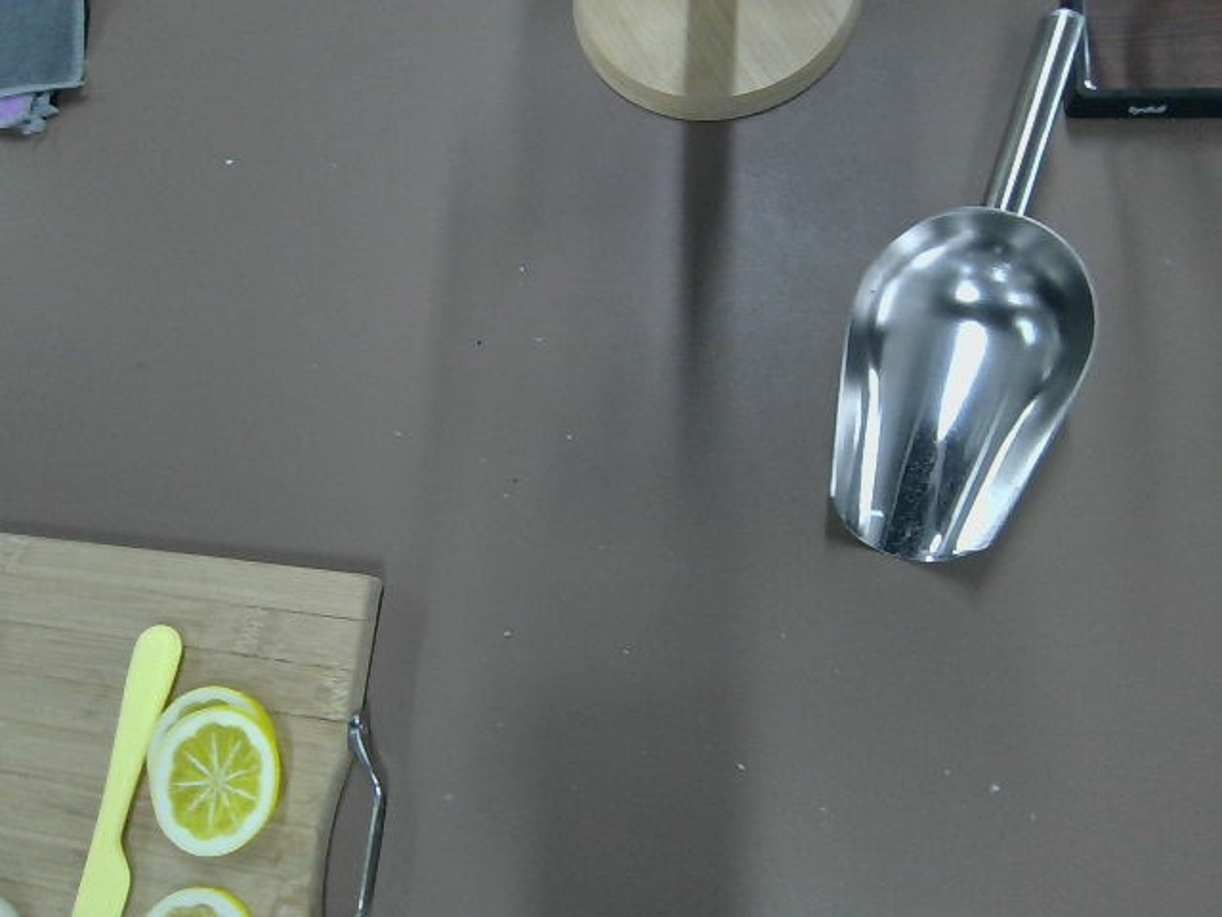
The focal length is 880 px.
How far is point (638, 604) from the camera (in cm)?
40.0
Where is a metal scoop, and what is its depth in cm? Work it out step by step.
Location: (969, 342)
Opposite edges: (894, 243), (1093, 335)
Size in the image = √((1093 − 894)² + (335 − 243)²) = 219 px
Real size ≈ 8.8 cm
Distance = focal length × real size / size in the image = 880 × 8.8 / 219 = 35.4 cm
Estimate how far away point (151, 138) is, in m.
0.50
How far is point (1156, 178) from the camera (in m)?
0.41
